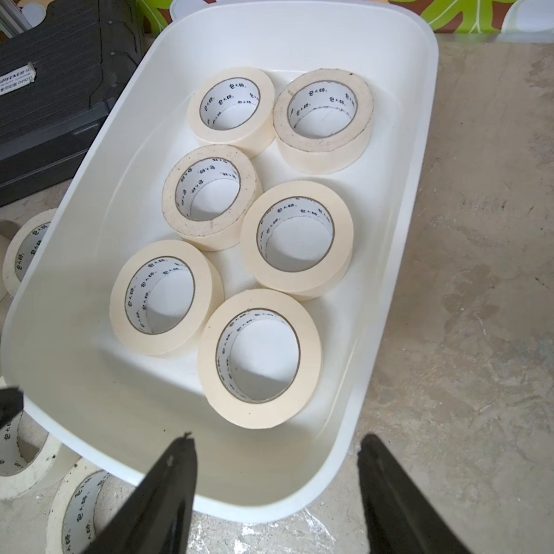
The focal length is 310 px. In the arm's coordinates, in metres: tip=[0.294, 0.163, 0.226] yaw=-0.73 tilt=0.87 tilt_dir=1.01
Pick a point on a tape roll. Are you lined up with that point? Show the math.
Tape roll: pixel (325, 105)
Where the gripper would land, going straight down: (318, 427)
Gap right in the image: about 0.025 m
Gap up in the image: about 0.354 m
Image right, in the arm's axes = (cos(yaw), sin(yaw)) = (cos(-0.73), sin(-0.73)) = (0.745, -0.667)
Image up, in the arm's axes = (-sin(yaw), cos(yaw)) = (0.667, 0.745)
Move = gap right * image right + gap up * image up = 0.025 * (0.745, -0.667) + 0.354 * (0.667, 0.745) = (0.255, 0.247) m
Target = tip + move = (0.294, 0.163) + (0.255, 0.247) = (0.549, 0.410) m
Distance to move = sqrt(0.255^2 + 0.247^2) = 0.355 m
Lined up (within 0.02 m)? 0.355 >= 0.02, so no
